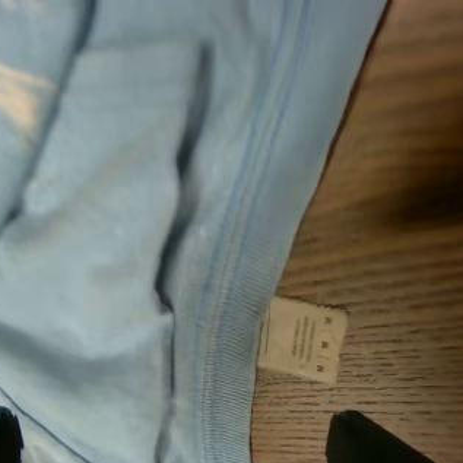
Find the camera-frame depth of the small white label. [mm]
Depth: 148 millimetres.
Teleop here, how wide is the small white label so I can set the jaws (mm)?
Maybe 25 millimetres.
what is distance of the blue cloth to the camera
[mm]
Estimated at 159 millimetres.
